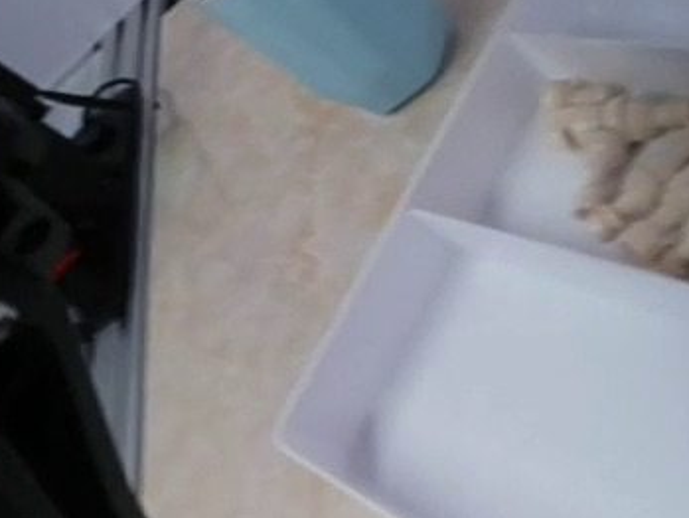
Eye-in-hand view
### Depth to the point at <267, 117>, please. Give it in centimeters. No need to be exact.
56 cm

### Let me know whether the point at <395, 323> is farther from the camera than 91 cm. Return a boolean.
false

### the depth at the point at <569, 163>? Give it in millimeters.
376 mm

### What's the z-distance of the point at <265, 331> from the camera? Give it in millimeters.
463 mm

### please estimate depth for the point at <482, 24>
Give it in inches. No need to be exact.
18 in

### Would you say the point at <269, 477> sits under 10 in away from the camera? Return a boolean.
false

